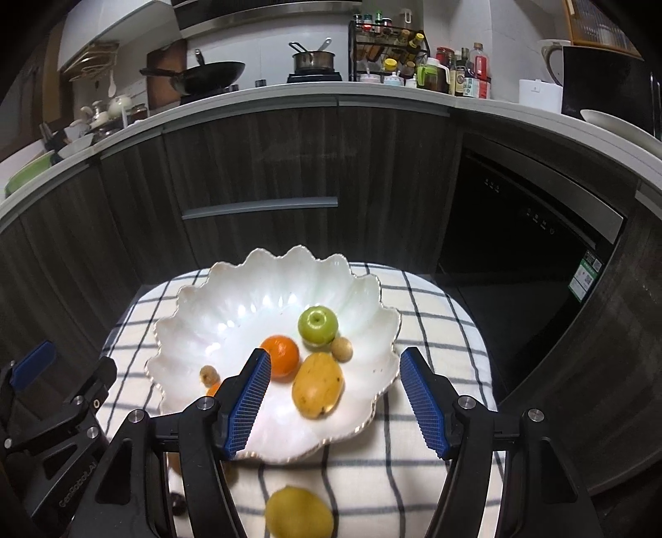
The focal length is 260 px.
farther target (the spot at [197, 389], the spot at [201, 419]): spot at [197, 389]
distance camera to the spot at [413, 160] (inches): 28.7
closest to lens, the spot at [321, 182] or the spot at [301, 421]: spot at [301, 421]
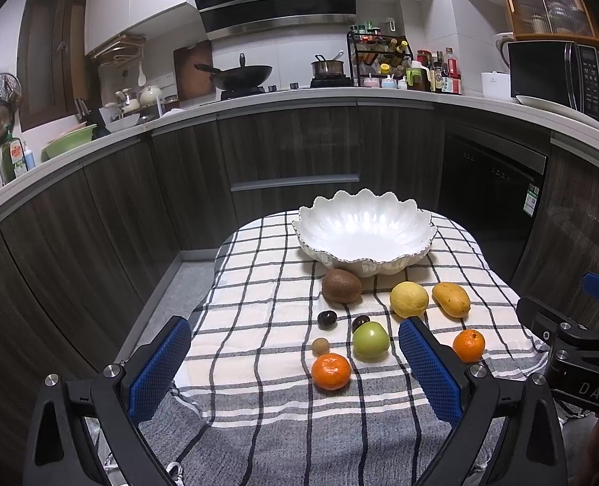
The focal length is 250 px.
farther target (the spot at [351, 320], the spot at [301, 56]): spot at [301, 56]
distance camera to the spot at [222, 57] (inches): 47.8
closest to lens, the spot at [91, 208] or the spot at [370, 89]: spot at [91, 208]
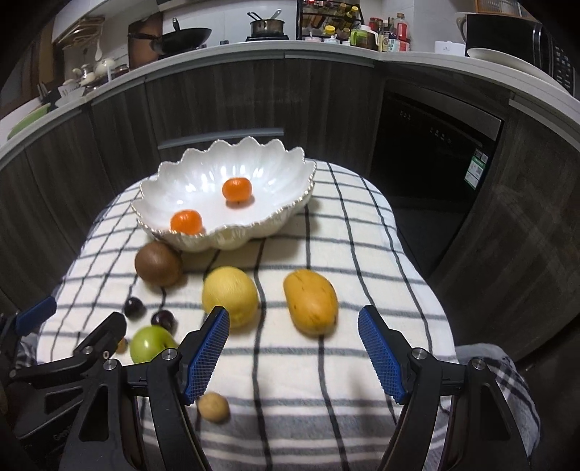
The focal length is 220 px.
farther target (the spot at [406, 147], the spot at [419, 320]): spot at [406, 147]
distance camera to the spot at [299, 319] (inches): 7.8
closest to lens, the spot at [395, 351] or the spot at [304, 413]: spot at [395, 351]
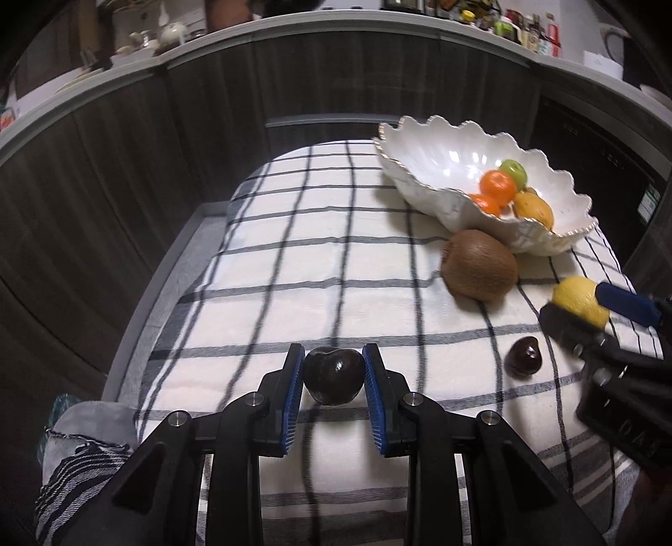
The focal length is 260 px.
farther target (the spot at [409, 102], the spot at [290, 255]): spot at [409, 102]
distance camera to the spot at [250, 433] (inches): 2.5
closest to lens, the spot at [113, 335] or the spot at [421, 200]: spot at [421, 200]
